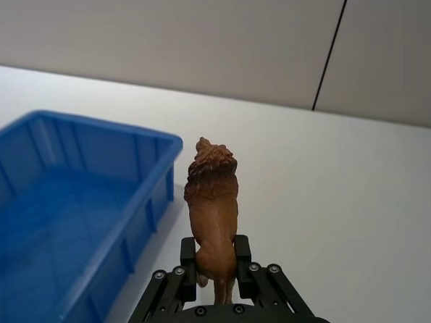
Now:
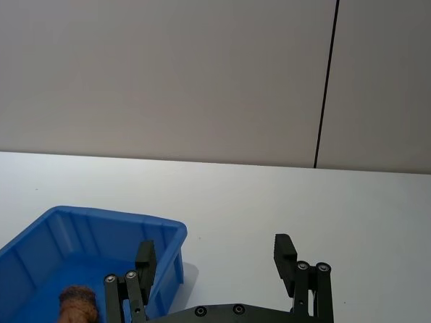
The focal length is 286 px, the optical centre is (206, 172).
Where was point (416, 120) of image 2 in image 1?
[426, 67]
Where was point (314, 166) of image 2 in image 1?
[313, 108]
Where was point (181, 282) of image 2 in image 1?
[171, 199]
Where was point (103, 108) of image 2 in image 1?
[92, 20]
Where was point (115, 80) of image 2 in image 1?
out of view
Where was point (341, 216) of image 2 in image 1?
[336, 155]
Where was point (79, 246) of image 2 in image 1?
[62, 158]
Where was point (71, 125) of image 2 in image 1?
[54, 37]
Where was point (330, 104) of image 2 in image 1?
[341, 40]
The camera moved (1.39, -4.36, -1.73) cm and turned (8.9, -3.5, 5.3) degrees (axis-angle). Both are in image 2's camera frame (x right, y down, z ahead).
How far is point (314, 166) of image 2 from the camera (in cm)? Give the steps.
In image 1: (313, 108)
Lens distortion: small
Without the rotation = (313, 108) rotated by (-8.9, 3.5, -5.3) degrees = (326, 142)
Disparity in y = 142 - 166 = -24 px
Pixels from centre = 142 - 172 = -30 px
Depth = (focal length * move down - pixels from centre * move ahead) / disparity = (286 * (-4.36) - (-30) * (-1.73)) / (-24) = (-1246.96 - 51.9) / (-24) = -1298.86 / (-24) = 54.1 cm
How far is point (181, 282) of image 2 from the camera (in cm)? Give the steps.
In image 1: (171, 199)
Lens distortion: small
Without the rotation = (171, 199) rotated by (-8.9, 3.5, -5.3) degrees = (193, 247)
Disparity in y = 247 - 282 = -35 px
Pixels from centre = 247 - 172 = 75 px
Depth = (focal length * move down - pixels from centre * move ahead) / disparity = (286 * (-4.36) - 75 * (-1.73)) / (-35) = (-1246.96 - (-129.75)) / (-35) = -1117.21 / (-35) = 31.9 cm
